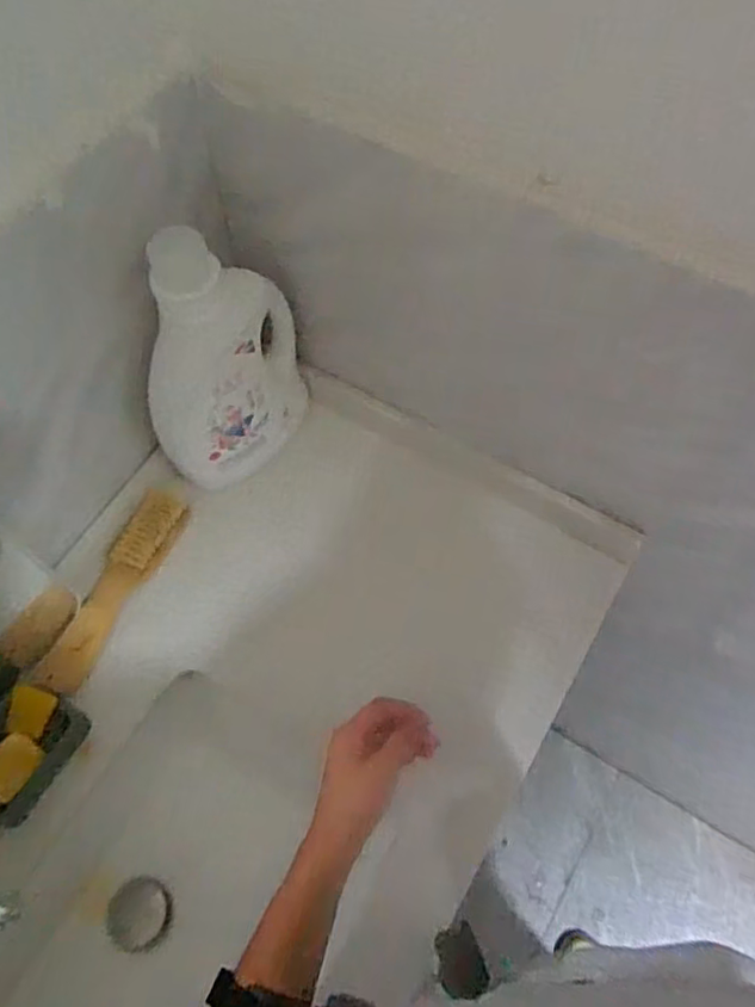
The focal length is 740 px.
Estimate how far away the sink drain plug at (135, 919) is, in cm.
77.7
